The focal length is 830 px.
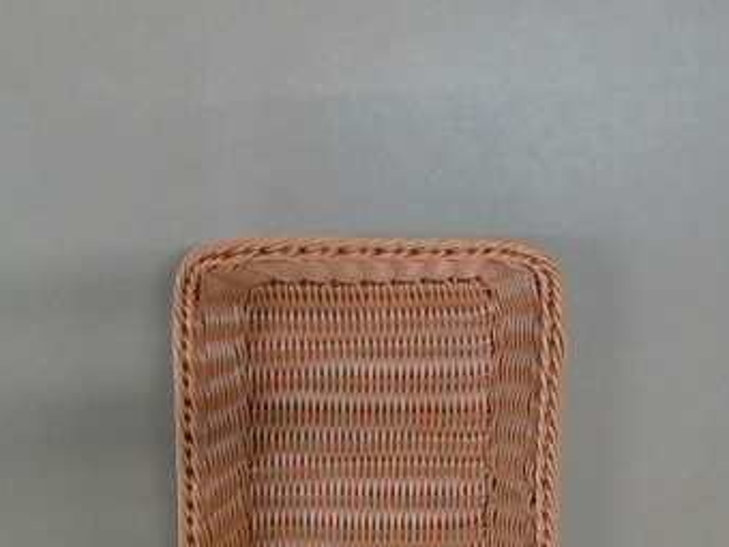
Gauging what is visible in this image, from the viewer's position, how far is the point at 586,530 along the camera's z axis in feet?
1.918

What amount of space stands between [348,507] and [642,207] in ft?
0.953

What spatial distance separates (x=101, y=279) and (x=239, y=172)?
4.69 inches

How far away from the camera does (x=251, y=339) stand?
570 mm

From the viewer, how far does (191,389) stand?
521 millimetres

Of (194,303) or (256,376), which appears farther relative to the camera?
(256,376)

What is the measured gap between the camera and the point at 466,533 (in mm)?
581

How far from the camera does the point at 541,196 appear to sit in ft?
1.831

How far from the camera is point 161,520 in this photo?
59.1 cm

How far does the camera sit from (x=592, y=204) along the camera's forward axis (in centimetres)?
55.8

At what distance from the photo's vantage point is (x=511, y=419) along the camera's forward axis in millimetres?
548

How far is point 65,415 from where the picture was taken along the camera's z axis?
23.08 inches

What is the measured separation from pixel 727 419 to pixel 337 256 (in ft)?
0.991

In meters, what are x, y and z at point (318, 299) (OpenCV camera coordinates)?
(-0.030, 0.017, 0.565)

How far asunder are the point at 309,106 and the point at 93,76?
14.4 cm

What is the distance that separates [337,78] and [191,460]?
264 mm

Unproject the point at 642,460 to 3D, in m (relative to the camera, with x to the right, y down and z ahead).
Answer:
(0.198, 0.133, 0.578)

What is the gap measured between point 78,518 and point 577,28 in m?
0.481

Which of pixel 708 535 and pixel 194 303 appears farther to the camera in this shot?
pixel 708 535

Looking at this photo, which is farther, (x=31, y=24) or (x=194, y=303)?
(x=31, y=24)

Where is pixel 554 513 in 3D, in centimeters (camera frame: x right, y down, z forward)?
(12.1, 15.3, 52.1)
